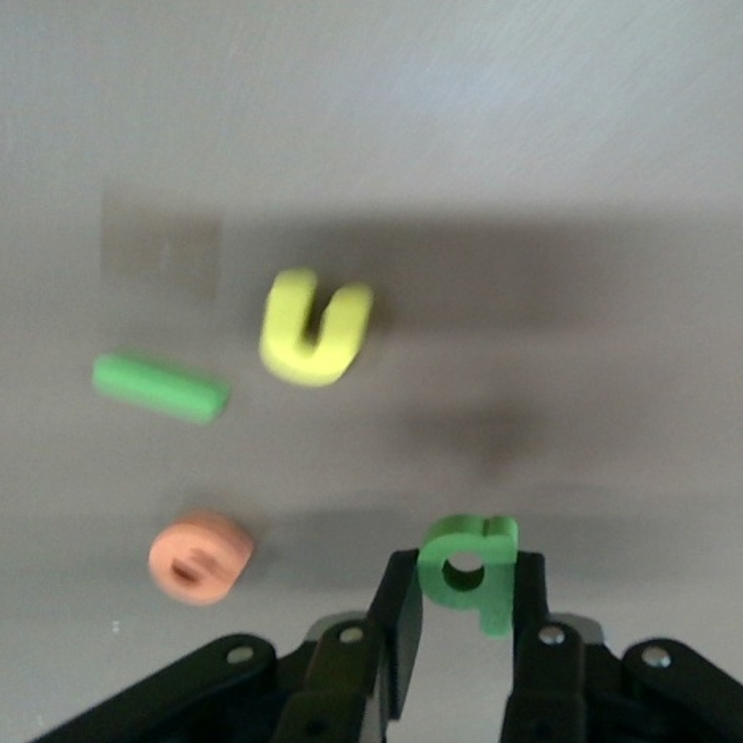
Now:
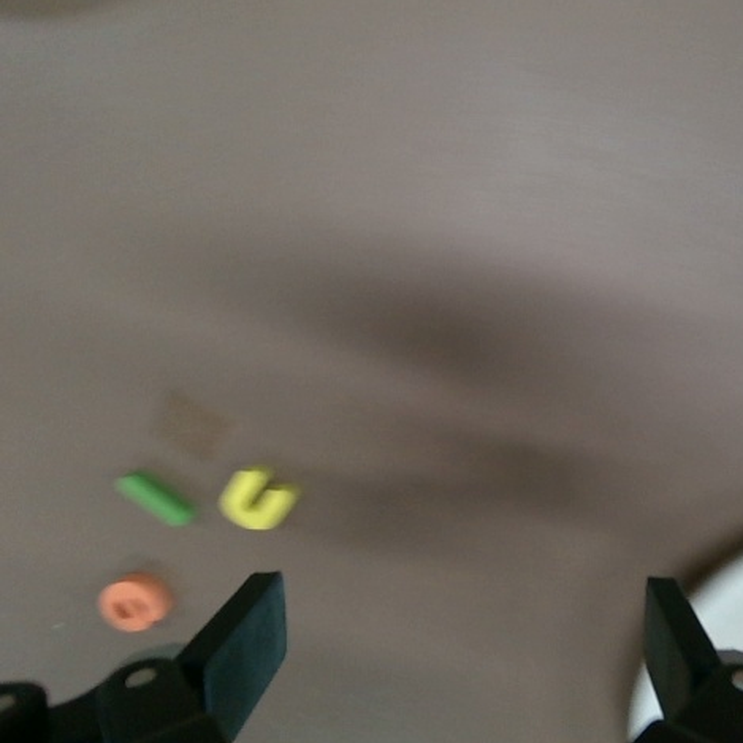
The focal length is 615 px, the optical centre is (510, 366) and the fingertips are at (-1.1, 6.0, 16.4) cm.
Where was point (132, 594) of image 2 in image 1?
[189, 547]
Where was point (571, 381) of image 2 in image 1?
out of view
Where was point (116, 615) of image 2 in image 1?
[182, 584]
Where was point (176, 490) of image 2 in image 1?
[185, 365]
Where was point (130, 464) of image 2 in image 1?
[103, 342]
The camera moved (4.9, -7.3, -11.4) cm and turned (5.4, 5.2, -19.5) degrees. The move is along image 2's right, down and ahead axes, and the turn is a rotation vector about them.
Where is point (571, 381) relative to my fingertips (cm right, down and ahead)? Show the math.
In image 1: out of view, so can't triangulate
Depth by eye: about 25.7 cm
Right of the camera = (x - centre x) * depth / focal length = (571 - 510) * 25.7 / 615 = 2.5 cm
Down from the camera = (y - centre y) * depth / focal length = (381 - 366) * 25.7 / 615 = 0.6 cm
Offset = (right, down, depth) - fingertips = (2.5, 0.6, 25.7) - (-1.1, 6.0, 16.4) = (3.6, -5.4, 9.3) cm
Between the fingers? no
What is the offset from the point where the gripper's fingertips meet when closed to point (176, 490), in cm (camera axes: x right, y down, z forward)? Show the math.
In image 1: (185, 365)
Lens distortion: small
Corrected for the turn = (185, 365) rotated by (-5.4, -5.2, 19.5) degrees = (123, 300)
Parallax in y = 300 - 490 = -190 px
Pixels from centre = 300 - 366 = -66 px
Depth = (focal length * move down - pixels from centre * move ahead) / parallax = (615 * (-7.3) - (-66) * (-11.4)) / (-190) = (-4489.5 - 752.4) / (-190) = -5241.9 / (-190) = 27.6 cm
Right of the camera: about -15.2 cm
Down from the camera: about 5.6 cm
Offset = (right, down, depth) - fingertips = (-15.2, 5.6, 27.6) - (-1.1, 6.0, 16.4) = (-14.1, -0.4, 11.2) cm
Between the fingers? no
